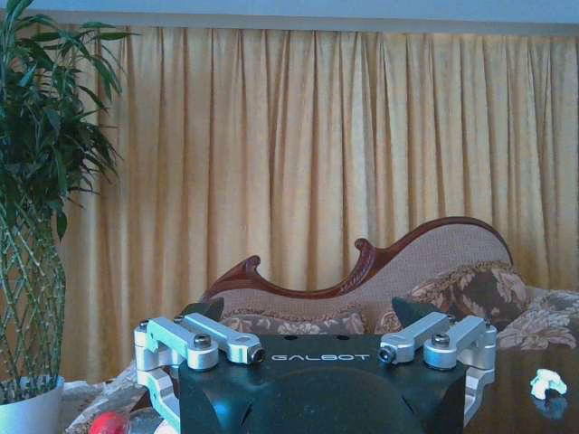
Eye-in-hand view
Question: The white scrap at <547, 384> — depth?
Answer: 0.48 m

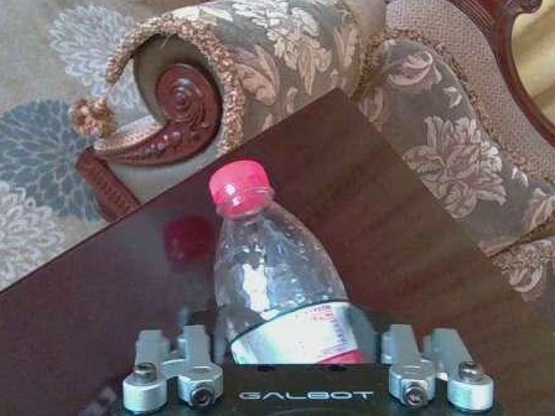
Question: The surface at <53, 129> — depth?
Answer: 1.25 m

